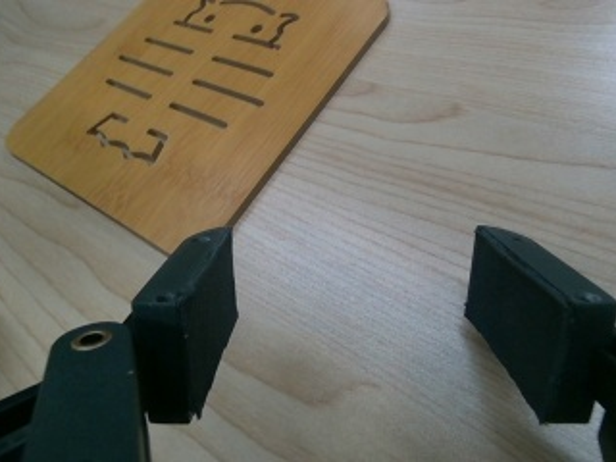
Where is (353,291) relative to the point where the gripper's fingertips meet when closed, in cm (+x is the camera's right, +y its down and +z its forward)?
(0.2, 0.9, 1.0)

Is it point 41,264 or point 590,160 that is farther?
point 41,264

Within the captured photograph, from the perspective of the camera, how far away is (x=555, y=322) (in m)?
0.066

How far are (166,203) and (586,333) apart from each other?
5.26 inches

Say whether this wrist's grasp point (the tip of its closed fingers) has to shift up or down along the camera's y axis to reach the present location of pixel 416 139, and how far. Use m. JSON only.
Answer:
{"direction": "up", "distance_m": 0.040}

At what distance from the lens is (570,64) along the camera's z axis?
0.140 m

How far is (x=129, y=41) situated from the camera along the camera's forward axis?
0.217 metres

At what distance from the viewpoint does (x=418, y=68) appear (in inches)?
6.17

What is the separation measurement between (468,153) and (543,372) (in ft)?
0.270

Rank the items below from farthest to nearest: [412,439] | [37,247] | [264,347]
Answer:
[37,247] → [264,347] → [412,439]

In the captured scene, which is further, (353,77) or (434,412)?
(353,77)

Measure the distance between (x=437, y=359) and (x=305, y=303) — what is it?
4.0cm

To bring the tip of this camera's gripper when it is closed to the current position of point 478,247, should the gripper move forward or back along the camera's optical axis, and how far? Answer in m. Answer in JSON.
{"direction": "back", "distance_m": 0.023}

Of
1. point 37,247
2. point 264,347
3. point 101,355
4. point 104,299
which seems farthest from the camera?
point 37,247

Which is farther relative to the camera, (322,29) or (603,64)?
(322,29)

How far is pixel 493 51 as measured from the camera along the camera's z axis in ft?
0.498

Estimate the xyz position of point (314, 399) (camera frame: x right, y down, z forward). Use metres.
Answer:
(0.002, 0.045, 0.111)

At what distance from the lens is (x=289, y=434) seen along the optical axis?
109mm

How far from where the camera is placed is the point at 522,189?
12.4cm

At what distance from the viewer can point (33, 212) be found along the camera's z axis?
0.176 meters

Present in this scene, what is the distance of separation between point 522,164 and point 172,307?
4.40 inches

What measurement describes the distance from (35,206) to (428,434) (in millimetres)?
174

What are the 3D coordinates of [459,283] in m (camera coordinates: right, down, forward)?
(0.042, 0.015, 0.116)

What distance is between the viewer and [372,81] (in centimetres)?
16.0

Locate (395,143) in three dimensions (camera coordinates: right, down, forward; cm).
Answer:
(3.0, -3.0, 14.3)

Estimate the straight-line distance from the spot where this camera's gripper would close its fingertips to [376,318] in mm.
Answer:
19

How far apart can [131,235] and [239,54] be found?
9.2 cm
